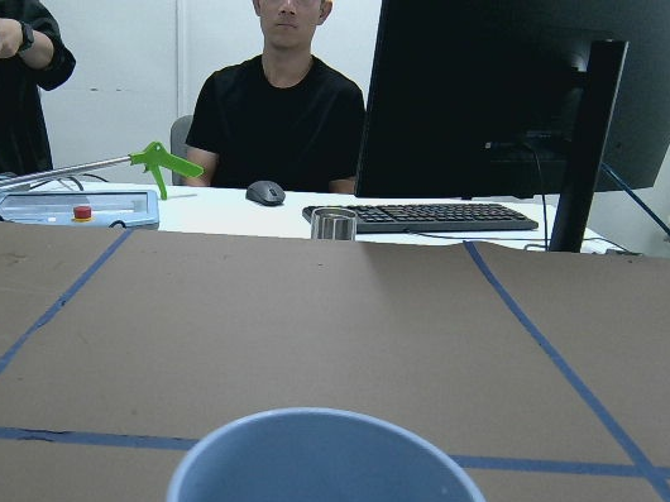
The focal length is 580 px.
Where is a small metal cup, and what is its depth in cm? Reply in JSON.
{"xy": [334, 224], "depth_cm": 72.1}
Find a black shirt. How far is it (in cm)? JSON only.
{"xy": [288, 119], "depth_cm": 150.1}
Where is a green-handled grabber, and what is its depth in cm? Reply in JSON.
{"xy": [159, 163], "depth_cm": 122.9}
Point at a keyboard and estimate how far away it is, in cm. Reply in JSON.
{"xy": [445, 216], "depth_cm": 115.4}
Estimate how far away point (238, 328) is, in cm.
47.1
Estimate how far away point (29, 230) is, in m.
0.682
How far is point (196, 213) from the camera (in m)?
1.166
